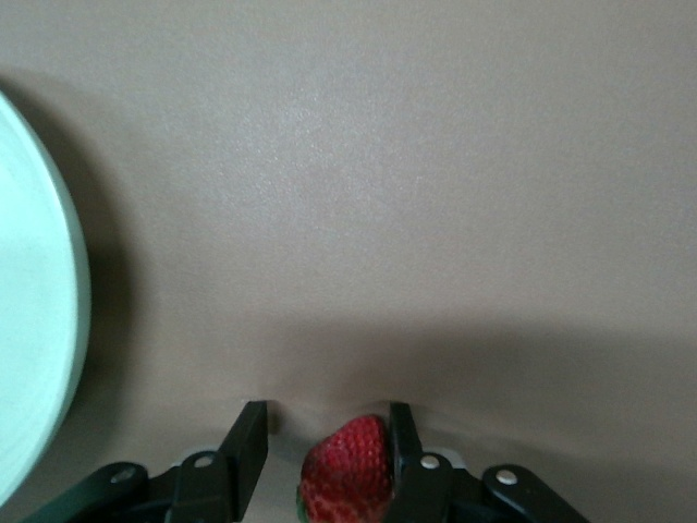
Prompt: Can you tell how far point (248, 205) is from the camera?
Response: About 15.4 centimeters.

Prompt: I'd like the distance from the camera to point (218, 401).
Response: About 15.8 centimeters.

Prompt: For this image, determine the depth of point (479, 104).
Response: About 14.4 centimeters.

